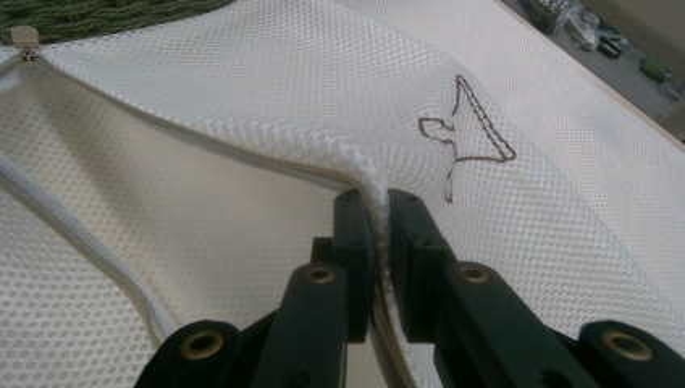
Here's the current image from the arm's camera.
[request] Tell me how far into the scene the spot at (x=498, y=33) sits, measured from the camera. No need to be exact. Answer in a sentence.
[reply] It's roughly 0.34 m from the lens.
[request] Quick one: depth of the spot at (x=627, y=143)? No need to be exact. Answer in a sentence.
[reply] It's roughly 0.32 m from the lens.
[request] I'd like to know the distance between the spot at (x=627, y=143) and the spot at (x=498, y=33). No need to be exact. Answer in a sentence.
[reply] I'd say 0.16 m.
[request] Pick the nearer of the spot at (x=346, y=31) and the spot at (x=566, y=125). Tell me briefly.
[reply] Closer: the spot at (x=346, y=31)
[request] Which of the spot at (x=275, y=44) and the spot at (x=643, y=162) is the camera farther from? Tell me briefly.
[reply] Probably the spot at (x=643, y=162).
